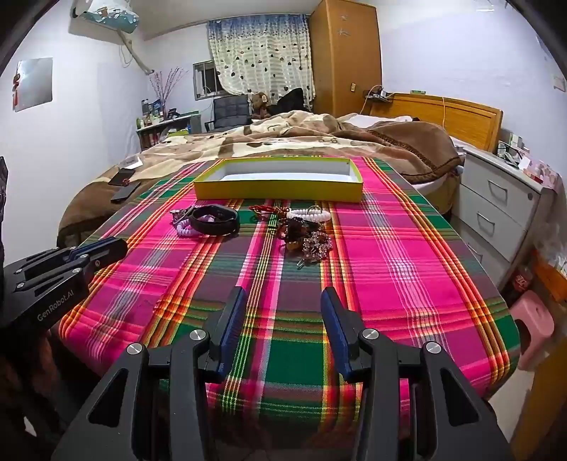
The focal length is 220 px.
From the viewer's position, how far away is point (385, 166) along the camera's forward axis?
0.497 metres

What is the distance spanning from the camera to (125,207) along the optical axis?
370mm

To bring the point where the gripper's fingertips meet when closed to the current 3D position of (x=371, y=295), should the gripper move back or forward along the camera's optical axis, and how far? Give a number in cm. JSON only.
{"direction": "forward", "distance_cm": 4.6}

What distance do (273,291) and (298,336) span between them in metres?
0.050

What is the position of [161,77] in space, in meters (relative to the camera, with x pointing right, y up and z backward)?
(-1.605, 2.131, -1.961)

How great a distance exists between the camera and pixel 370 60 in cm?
153.4

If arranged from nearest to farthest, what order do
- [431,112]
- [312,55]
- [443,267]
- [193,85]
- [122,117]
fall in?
[443,267] < [431,112] < [122,117] < [312,55] < [193,85]

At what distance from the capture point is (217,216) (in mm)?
293

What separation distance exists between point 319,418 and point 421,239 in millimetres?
236

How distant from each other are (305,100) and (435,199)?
2.335 meters

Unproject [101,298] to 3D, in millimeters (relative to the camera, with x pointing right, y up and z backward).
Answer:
(-200, -67, -173)

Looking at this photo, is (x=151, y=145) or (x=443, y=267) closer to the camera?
(x=443, y=267)

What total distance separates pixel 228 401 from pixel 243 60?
3.087 metres

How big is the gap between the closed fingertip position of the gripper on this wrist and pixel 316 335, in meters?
0.047

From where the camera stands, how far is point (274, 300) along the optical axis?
0.178 m

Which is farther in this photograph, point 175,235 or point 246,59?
point 246,59

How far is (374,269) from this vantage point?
0.202 meters

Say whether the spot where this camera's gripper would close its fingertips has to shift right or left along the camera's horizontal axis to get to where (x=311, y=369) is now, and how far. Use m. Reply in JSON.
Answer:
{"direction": "right", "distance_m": 0.018}

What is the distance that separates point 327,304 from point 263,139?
1220 mm

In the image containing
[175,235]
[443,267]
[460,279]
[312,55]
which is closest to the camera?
[460,279]

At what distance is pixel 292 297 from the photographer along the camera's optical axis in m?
0.181

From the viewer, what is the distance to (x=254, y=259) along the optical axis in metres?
0.225

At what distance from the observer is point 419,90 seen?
1.191m

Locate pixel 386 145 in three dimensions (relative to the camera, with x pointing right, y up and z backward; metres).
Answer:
(0.525, 0.460, -0.933)

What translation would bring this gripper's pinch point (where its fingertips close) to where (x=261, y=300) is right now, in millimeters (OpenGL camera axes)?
(-18, -17, -49)

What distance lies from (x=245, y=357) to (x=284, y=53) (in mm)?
3110

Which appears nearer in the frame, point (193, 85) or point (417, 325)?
point (417, 325)
